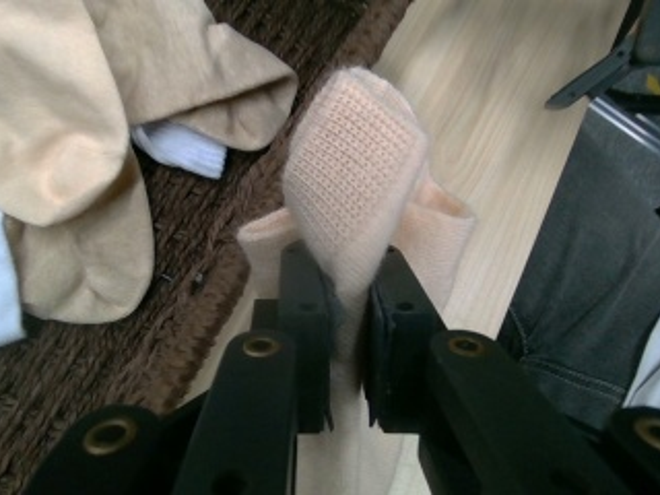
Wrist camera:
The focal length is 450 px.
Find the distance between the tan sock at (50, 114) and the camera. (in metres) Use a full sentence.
The camera is separated from the tan sock at (50, 114) by 0.181 m.

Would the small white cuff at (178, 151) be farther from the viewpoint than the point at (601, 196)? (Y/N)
N

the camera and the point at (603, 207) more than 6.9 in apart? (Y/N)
Y

